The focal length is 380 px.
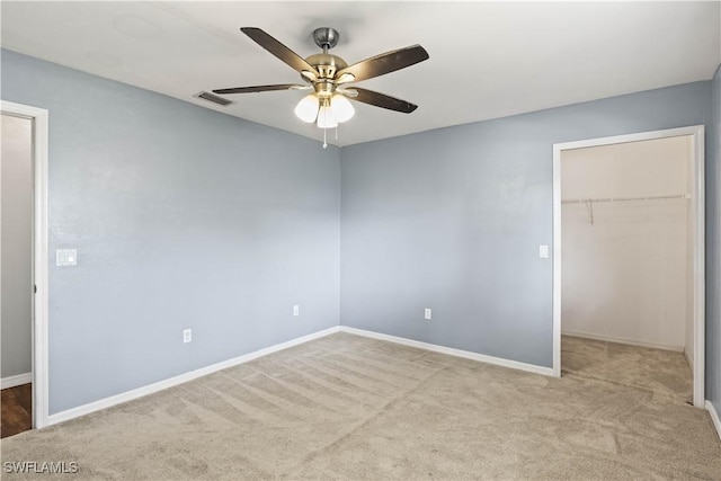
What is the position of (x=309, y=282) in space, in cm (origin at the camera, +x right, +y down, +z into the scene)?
(-62, 51, 459)

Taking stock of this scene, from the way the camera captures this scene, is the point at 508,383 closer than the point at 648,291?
Yes

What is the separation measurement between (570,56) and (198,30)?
2.31 meters

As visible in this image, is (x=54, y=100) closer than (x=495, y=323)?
Yes

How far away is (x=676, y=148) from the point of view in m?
4.18

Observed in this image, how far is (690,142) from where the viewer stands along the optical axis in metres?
3.98

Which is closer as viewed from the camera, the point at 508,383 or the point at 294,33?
the point at 294,33

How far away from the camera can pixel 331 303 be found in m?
4.92

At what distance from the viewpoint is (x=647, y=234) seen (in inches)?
172

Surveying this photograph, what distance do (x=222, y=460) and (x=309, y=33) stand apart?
2500 millimetres

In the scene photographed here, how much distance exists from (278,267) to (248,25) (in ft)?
8.51

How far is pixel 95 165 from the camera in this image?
2.77m

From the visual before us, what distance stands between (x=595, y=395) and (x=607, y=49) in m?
2.54

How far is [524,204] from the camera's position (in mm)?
3631

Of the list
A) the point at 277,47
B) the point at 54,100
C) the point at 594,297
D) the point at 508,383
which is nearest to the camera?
the point at 277,47

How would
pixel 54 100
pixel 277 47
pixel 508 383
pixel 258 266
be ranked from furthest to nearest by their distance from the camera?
pixel 258 266, pixel 508 383, pixel 54 100, pixel 277 47

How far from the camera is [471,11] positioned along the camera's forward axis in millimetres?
1956

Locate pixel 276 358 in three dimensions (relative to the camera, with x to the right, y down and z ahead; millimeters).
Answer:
(-864, 1218, 3895)

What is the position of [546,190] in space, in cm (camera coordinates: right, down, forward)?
(172, -46, 349)

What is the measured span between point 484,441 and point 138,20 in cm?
317

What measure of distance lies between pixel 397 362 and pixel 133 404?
2302 mm

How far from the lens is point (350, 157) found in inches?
195

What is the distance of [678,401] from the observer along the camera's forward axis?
2.89 meters
